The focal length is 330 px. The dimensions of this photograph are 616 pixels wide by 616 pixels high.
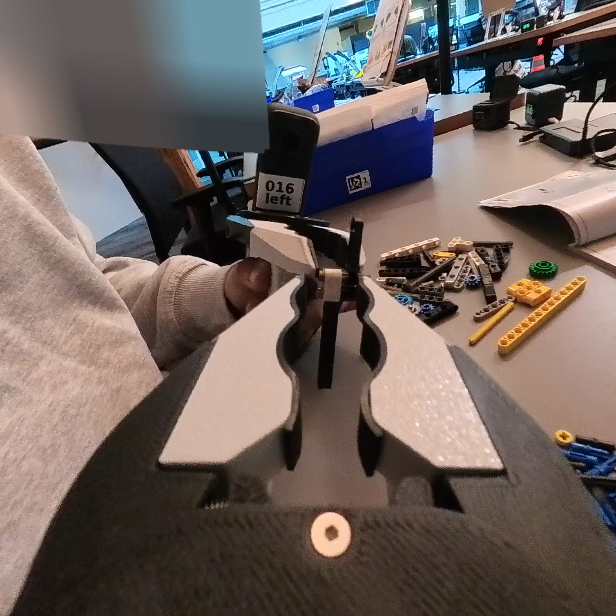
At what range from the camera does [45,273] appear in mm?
250

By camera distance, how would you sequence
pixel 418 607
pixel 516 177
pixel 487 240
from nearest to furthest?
pixel 418 607
pixel 487 240
pixel 516 177

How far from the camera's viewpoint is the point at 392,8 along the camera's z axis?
111.2 centimetres

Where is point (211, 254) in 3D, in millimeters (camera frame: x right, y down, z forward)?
(-316, -178, 1126)

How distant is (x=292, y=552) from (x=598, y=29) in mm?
2523

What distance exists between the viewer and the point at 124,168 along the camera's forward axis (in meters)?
1.05

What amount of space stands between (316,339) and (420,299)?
0.10 metres

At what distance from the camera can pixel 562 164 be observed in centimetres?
44.3

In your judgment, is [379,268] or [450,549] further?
[379,268]

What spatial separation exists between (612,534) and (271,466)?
0.16 metres

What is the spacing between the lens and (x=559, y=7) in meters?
1.95

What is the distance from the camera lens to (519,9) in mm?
3297

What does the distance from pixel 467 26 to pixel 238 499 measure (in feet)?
19.29

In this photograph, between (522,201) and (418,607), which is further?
(522,201)

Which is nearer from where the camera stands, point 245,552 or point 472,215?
point 245,552

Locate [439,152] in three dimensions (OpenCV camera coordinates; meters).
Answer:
(0.279, -0.325, 0.669)

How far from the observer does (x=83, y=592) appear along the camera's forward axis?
0.156 ft

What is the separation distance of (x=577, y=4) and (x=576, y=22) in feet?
3.64

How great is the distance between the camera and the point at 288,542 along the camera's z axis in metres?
0.05

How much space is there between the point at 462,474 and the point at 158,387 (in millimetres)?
70

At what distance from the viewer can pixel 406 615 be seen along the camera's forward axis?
0.04 metres

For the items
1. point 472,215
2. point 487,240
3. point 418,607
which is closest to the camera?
point 418,607

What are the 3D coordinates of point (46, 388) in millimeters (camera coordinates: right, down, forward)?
(-160, 50, 216)
